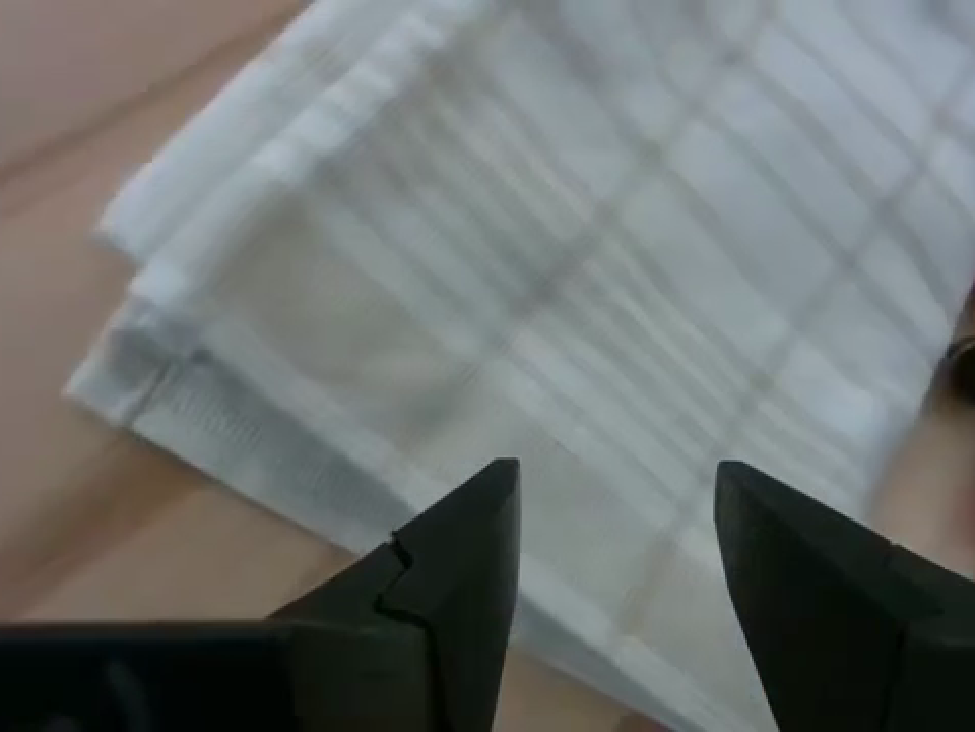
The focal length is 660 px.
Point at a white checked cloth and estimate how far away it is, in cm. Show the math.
Pixel: (575, 234)
Endpoints: (246, 70), (919, 401)
Span in pixels = √((919 − 246)² + (401 − 70)²) = 750 px
Physical span ≈ 18.9 cm
Distance = focal length × physical span / span in pixels = 660 × 18.9 / 750 = 16.6 cm
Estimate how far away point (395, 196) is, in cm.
13.4
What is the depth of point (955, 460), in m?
0.222
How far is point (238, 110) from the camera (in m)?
0.127
